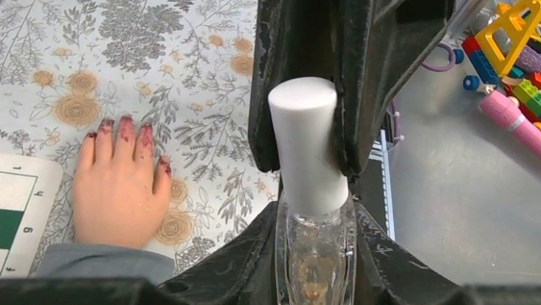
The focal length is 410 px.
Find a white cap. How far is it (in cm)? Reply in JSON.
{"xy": [304, 97], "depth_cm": 9.1}
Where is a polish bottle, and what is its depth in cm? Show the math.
Pixel: (315, 228)
Edges: (279, 210), (352, 207)
Size in the image = √((352 − 279)² + (210 − 207)²) = 73 px
Real size ≈ 2.0 cm
Depth = focal length × real size ÷ size in the image = 410 × 2.0 ÷ 73 = 11.2 cm
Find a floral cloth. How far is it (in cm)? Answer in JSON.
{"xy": [84, 25], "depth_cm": 51.9}
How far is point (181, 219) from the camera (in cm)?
42.8
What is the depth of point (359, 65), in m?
0.092
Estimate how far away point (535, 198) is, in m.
0.653
